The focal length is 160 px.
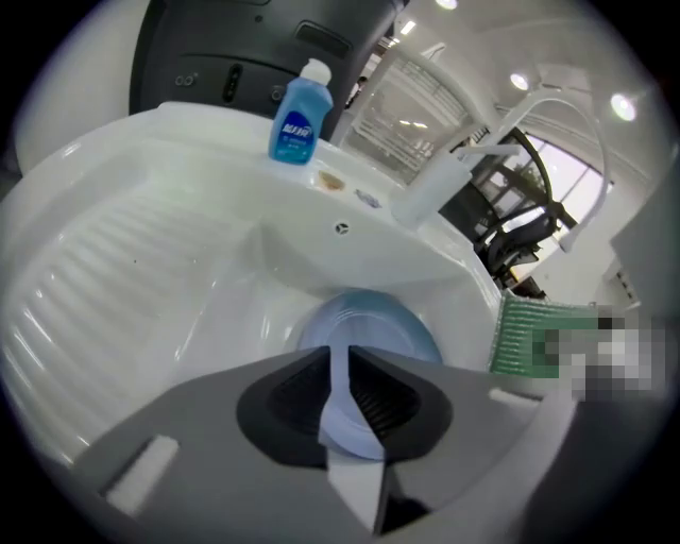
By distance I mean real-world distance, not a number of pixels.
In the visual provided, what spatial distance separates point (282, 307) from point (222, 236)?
0.118 metres

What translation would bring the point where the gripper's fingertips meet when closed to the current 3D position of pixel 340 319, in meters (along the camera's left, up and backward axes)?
(0.011, -0.025, -0.140)

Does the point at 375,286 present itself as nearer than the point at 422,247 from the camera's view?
No

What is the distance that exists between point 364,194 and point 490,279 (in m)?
0.336

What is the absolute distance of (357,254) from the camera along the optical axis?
0.228 metres

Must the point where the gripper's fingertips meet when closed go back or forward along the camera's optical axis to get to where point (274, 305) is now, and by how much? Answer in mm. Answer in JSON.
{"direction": "forward", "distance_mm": 93}

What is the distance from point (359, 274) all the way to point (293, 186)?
0.162 metres

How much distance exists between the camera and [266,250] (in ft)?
0.637

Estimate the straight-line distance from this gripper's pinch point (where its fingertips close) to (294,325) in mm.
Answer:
124

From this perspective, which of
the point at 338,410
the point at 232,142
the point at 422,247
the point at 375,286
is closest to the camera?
the point at 232,142

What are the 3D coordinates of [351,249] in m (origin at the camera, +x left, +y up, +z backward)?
(-0.012, 0.030, -0.221)

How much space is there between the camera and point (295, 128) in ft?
0.424

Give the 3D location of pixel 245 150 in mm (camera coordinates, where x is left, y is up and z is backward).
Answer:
(107, 133, -136)

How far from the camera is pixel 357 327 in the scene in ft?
0.842

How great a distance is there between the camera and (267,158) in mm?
146

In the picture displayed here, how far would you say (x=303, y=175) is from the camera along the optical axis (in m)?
0.161

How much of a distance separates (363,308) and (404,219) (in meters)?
0.165

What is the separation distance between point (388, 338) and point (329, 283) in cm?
14.7

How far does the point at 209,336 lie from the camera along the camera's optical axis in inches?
5.27

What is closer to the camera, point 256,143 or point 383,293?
point 256,143

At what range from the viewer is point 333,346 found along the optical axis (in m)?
0.218

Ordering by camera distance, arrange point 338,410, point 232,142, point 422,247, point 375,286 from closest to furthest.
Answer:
point 232,142 → point 338,410 → point 422,247 → point 375,286

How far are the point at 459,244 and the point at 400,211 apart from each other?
21.6 cm

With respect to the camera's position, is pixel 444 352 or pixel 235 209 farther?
pixel 444 352

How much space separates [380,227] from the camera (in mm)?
201

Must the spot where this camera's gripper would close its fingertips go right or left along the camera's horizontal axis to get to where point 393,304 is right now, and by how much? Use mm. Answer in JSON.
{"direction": "right", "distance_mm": 91}

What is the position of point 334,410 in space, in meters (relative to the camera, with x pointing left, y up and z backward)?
(0.011, -0.178, -0.164)
